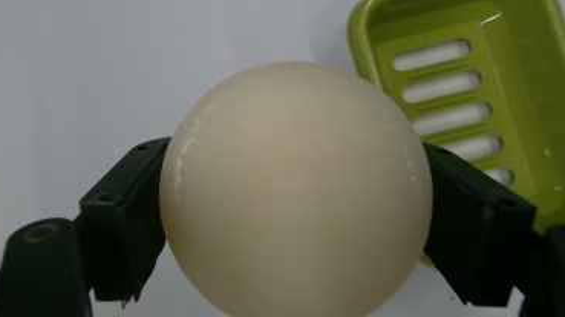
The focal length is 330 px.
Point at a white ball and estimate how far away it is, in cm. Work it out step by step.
Pixel: (296, 187)
Edges: (161, 189), (431, 189)
Size in the image = 431 - 161 = 270 px
Actual size ≈ 6.2 cm
Distance from the camera = focal length × actual size / size in the image = 330 × 6.2 / 270 = 7.6 cm
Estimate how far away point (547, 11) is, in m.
0.14
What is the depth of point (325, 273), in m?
0.07
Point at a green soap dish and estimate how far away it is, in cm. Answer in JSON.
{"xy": [460, 40], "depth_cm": 17.2}
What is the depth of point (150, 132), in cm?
18.0
